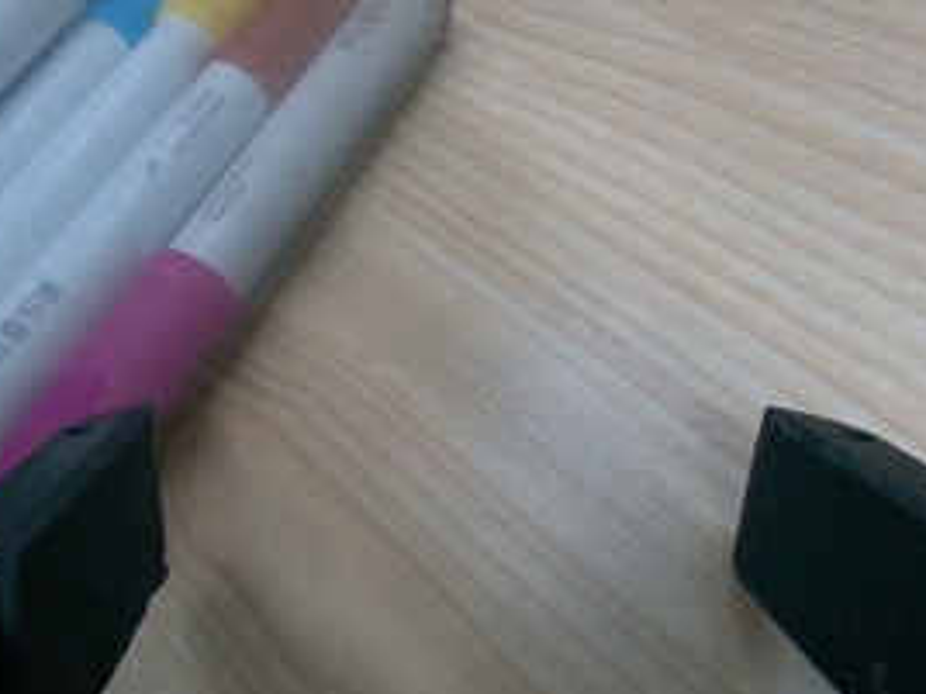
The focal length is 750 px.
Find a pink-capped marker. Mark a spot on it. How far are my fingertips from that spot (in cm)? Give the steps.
Where the fingertips would meet: pixel (434, 457), depth: about 11.2 cm
Pink-capped marker: pixel (146, 357), depth: about 10.2 cm
Ahead = object depth - fingertip depth = 10.2 - 11.2 = -1.0 cm
Right of the fingertips: about -4.0 cm
Down from the fingertips: about -1.4 cm
Total distance = sqrt(ahead^2 + right^2 + down^2) = sqrt((-1.0)^2 + (-4.0)^2 + (-1.4)^2) = 4.4 cm
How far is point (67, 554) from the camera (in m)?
0.07
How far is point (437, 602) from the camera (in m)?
0.11
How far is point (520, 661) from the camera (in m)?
0.10
